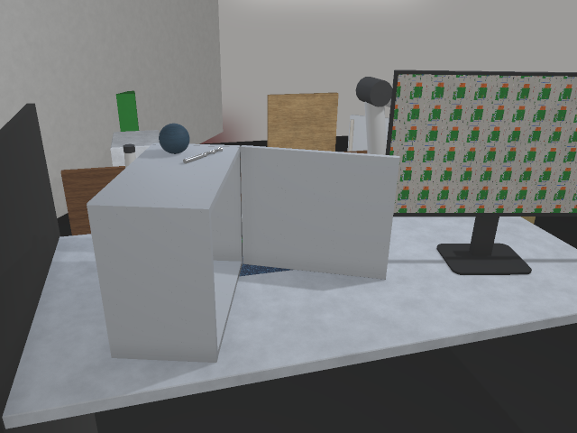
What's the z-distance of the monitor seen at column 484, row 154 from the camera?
1.25 meters
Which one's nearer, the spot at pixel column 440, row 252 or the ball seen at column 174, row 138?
The ball seen at column 174, row 138
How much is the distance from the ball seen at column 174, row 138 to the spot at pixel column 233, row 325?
0.44 meters
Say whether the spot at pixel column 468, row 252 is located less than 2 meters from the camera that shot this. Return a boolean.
True
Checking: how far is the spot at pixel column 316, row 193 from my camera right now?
1.21 meters
